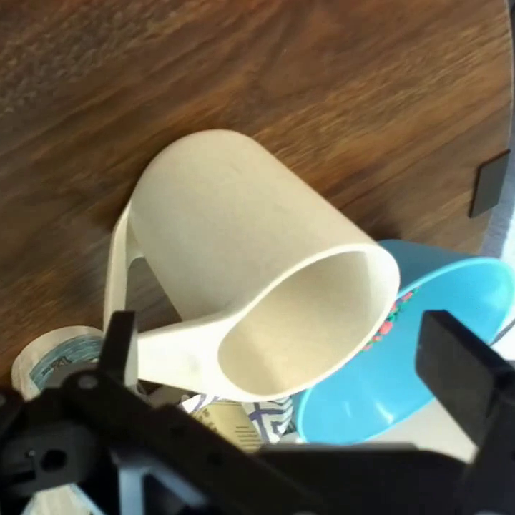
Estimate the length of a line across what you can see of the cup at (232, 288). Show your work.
Real span ≈ 12.5 cm
Edges: (128, 201), (332, 371)
Apparent span = √((332 - 128)² + (371 - 201)²) = 266 px
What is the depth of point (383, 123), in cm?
30.7
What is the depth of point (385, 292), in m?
0.223
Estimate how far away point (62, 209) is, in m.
0.249
